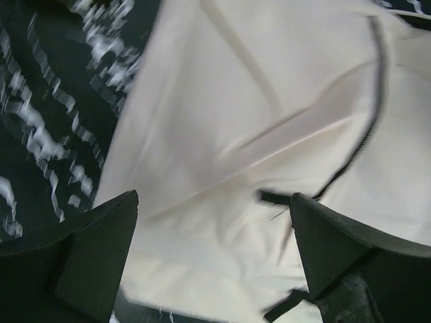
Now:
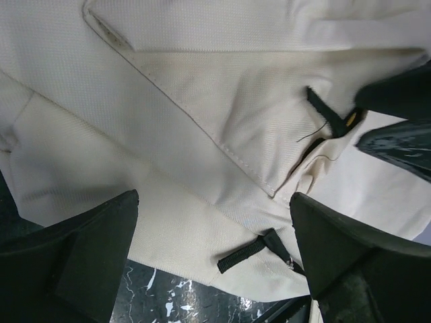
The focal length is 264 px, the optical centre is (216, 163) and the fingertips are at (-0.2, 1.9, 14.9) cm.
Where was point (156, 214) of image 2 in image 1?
[204, 290]
